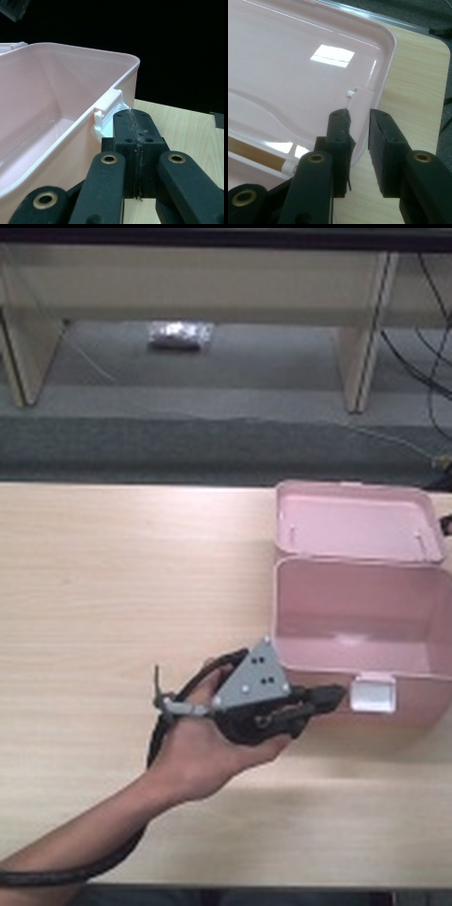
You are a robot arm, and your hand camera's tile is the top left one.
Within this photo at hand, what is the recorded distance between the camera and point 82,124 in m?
0.138

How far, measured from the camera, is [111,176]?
0.060 meters

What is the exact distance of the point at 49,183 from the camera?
0.390 ft

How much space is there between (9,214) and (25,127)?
23.1 cm

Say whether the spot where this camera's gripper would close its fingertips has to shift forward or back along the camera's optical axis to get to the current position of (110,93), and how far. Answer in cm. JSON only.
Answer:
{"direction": "forward", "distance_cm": 5.0}

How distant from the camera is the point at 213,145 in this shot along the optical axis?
1.009ft

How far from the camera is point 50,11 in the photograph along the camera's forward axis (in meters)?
0.960

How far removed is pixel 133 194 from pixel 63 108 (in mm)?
284

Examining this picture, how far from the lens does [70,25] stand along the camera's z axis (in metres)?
0.943

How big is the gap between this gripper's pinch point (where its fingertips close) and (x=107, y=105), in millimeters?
40

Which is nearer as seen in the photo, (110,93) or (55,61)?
(110,93)

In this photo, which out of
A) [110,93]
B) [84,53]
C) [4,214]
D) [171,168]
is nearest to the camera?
[171,168]

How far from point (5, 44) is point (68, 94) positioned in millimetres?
130

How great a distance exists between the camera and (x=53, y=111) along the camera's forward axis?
0.346 meters

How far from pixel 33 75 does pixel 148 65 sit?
634 millimetres

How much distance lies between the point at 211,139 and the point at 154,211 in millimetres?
164

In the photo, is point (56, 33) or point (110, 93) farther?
point (56, 33)

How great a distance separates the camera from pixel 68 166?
13.5 centimetres

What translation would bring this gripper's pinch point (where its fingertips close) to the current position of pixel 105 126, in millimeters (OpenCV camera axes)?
(-15, 3, 37)

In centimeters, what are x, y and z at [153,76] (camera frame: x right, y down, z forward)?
(17.7, -15.3, 86.2)

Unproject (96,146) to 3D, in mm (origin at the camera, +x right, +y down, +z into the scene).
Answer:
(-13, 29, 172)

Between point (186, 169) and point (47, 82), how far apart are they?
0.956 ft

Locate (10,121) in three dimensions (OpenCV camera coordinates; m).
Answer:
(-0.138, 0.013, 0.276)

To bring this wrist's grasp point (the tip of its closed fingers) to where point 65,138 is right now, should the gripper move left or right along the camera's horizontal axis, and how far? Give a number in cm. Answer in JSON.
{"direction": "left", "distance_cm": 3.8}

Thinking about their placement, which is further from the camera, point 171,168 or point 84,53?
point 84,53

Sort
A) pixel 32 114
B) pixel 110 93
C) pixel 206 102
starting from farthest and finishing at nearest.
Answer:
pixel 206 102, pixel 32 114, pixel 110 93

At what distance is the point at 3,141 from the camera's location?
27.3cm
